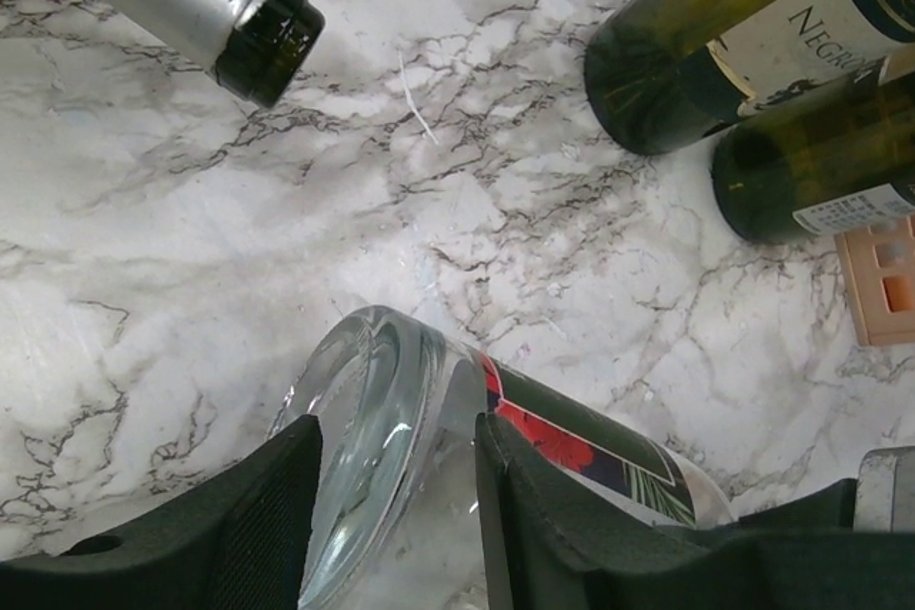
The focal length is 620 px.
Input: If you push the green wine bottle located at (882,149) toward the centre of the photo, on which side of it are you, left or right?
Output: right
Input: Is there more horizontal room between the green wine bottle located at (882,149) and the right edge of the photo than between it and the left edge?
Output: no
